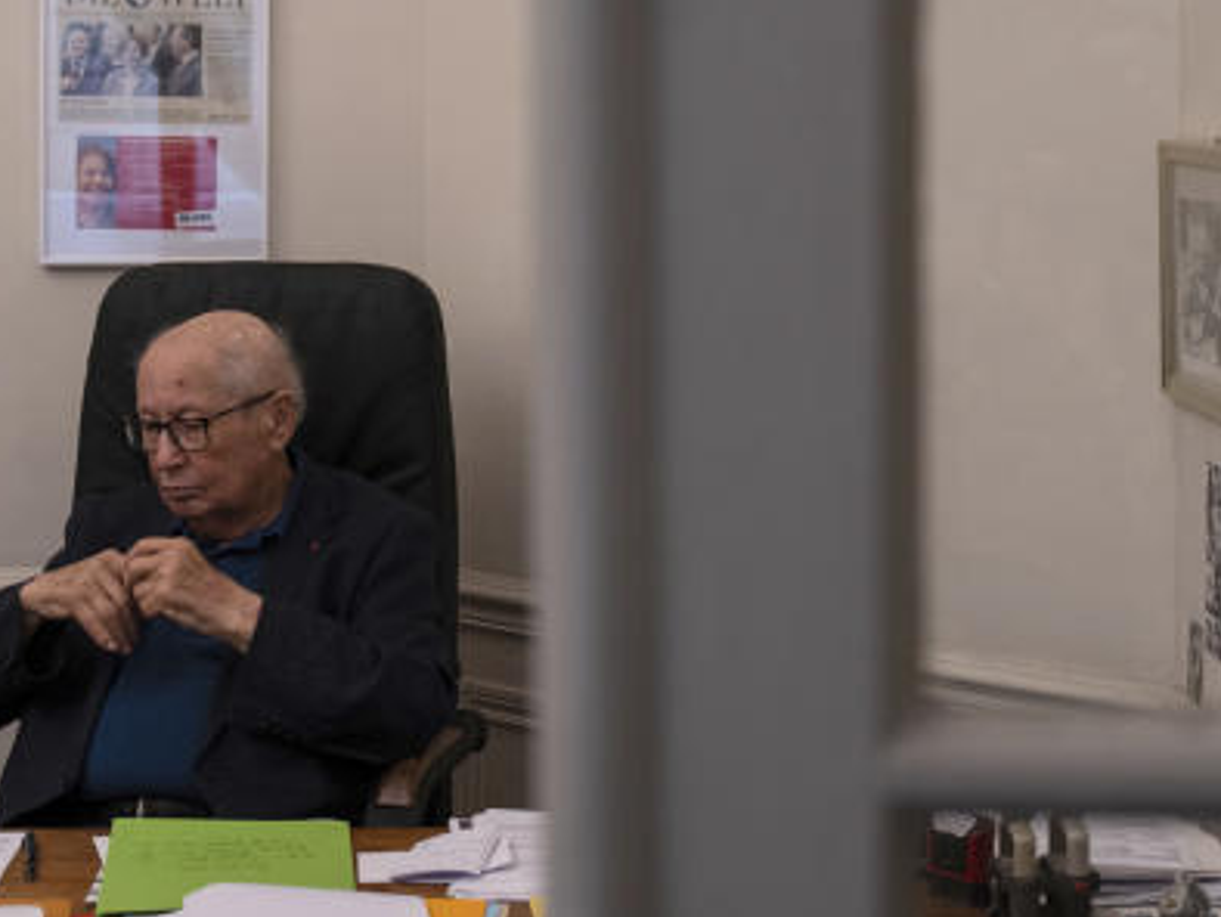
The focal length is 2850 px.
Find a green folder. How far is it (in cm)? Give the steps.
Position in the image: (218, 859)
Edge pixels: (100, 875), (351, 850)
Span in pixels = √((351 - 100)² + (875 - 850)²) = 252 px
Actual span ≈ 22.3 cm
Depth = focal length · actual span / span in pixels = 2850 · 22.3 / 252 = 252.2 cm
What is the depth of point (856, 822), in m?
1.266
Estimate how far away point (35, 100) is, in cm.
368.4
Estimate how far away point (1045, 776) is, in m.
1.266
